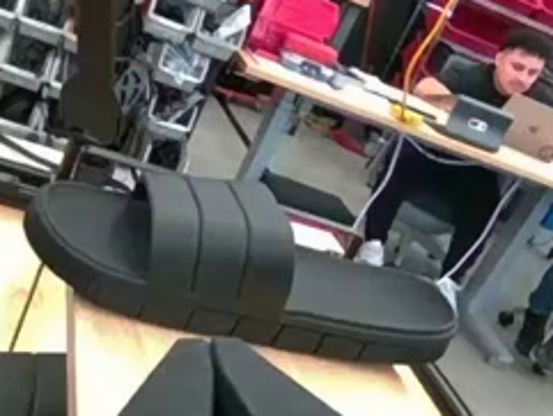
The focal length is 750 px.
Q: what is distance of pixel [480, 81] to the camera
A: The camera is 284 cm from pixel [480, 81].
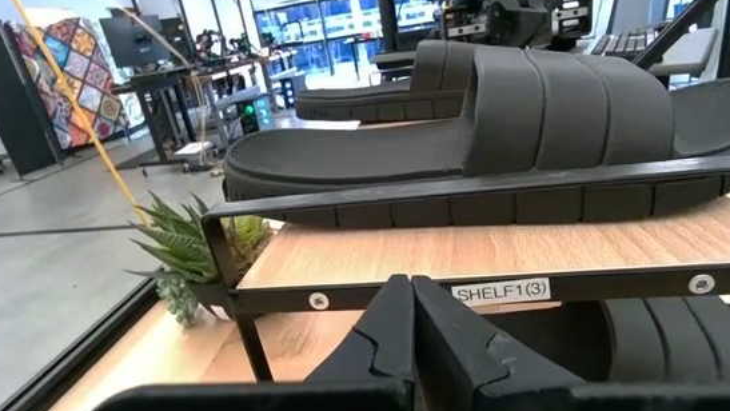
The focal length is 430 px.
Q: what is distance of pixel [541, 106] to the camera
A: The camera is 17 cm from pixel [541, 106].
